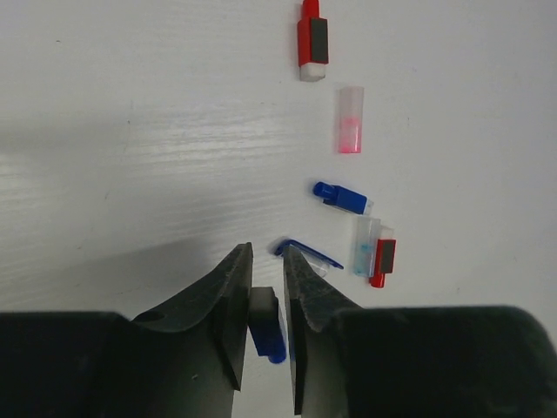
Input: How wide is the translucent pink cap, for grasping purposes?
A) 13mm
B) 26mm
Output: A
Input: What's the depth to the translucent pink cap?
A) 380mm
B) 105mm
C) 721mm
D) 200mm
Output: D
Input: Give me the longest visible dimension of the translucent pink cap.
A) 27mm
B) 39mm
Output: B
